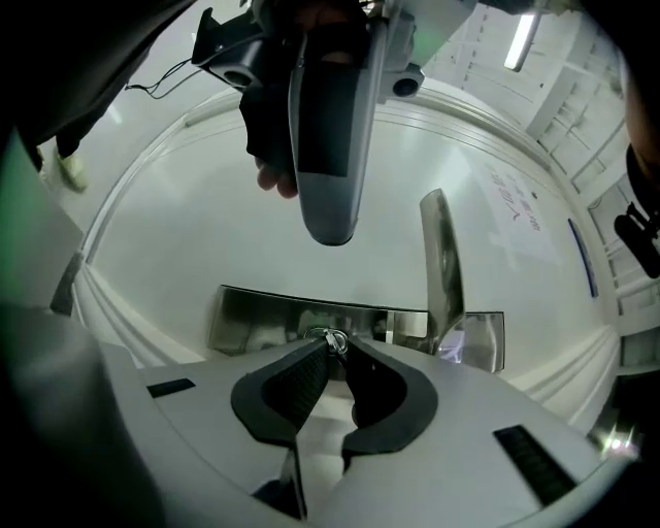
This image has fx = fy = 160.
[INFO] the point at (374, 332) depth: 11.9 cm
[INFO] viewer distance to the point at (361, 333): 11.9 cm
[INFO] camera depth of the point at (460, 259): 15.4 cm
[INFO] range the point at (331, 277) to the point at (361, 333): 6.0 cm
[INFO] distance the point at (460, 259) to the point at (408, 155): 20.3 cm
